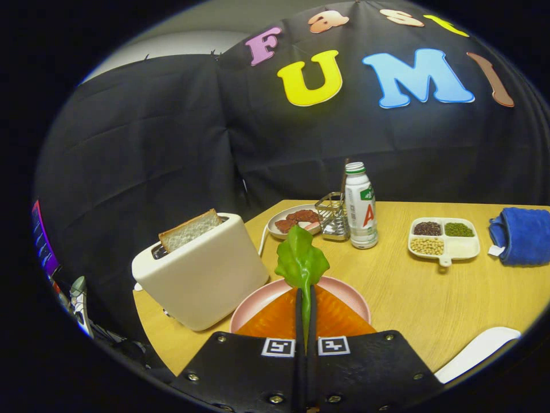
[request] What's the depth of the pink plate near (348, 292) in this frame?
[reply] The pink plate near (348, 292) sits about 23 centimeters away.
[request] What's the depth of the white bottle near (360, 206) in this frame?
[reply] The white bottle near (360, 206) sits about 33 centimeters away.
[request] What's the depth of the cream toaster near (204, 279) in this frame?
[reply] The cream toaster near (204, 279) sits about 25 centimeters away.
[request] What's the depth of the point at (248, 182) in this frame?
[reply] The point at (248, 182) sits about 107 centimeters away.
[request] What's the depth of the point at (429, 119) in this frame?
[reply] The point at (429, 119) sits about 38 centimeters away.
[request] What's the depth of the point at (203, 162) in this frame?
[reply] The point at (203, 162) sits about 94 centimeters away.
[request] Are the camera and the point at (311, 126) separated by more than 40 centimeters?
[reply] yes
[request] In terms of distance from the camera, by what margin does the point at (281, 125) exceed the point at (289, 300)?
[reply] Just about 68 centimeters.
